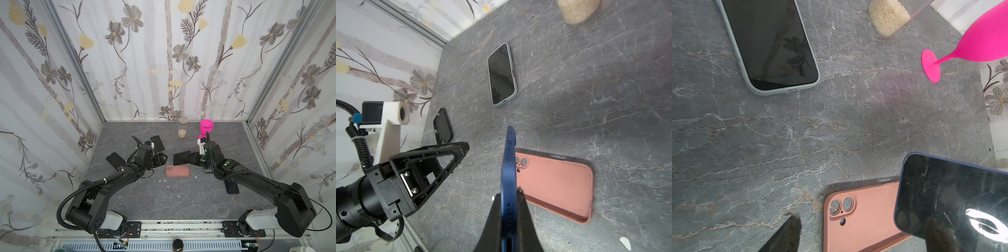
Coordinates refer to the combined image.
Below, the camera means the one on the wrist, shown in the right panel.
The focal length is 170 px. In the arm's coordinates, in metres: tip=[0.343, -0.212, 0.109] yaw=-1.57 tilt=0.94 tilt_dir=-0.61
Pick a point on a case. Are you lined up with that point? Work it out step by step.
Case: at (859, 227)
Spot straight below the gripper: (800, 202)
Gap right in the image ~ 0.073 m
Gap up in the image ~ -0.033 m
Image right, in the arm's axes = (cos(yaw), sin(yaw)) = (cos(-1.57), sin(-1.57)) = (0.001, -1.000)
Image up, in the arm's axes = (-sin(yaw), cos(yaw)) = (1.000, 0.001)
Move = gap right * image right + gap up * image up = 0.073 * (0.001, -1.000) + (-0.033) * (1.000, 0.001) = (-0.033, -0.073) m
Target = tip + move = (0.343, -0.212) + (-0.033, -0.073) = (0.310, -0.285) m
Distance to move = sqrt((-0.033)**2 + (-0.073)**2) = 0.080 m
Lined up (within 0.02 m)? 0.080 >= 0.02, so no
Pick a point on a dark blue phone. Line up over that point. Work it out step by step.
Dark blue phone: at (981, 208)
Spot straight below the gripper: (800, 202)
Gap right in the image ~ 0.110 m
Gap up in the image ~ -0.001 m
Image right, in the arm's axes = (cos(yaw), sin(yaw)) = (cos(-1.57), sin(-1.57)) = (0.001, -1.000)
Image up, in the arm's axes = (-sin(yaw), cos(yaw)) = (1.000, 0.001)
Move = gap right * image right + gap up * image up = 0.110 * (0.001, -1.000) + (-0.001) * (1.000, 0.001) = (-0.001, -0.110) m
Target = tip + move = (0.343, -0.212) + (-0.001, -0.110) = (0.342, -0.322) m
Distance to move = sqrt((-0.001)**2 + (-0.110)**2) = 0.110 m
Lined up to begin with (within 0.02 m)? 0.110 >= 0.02, so no
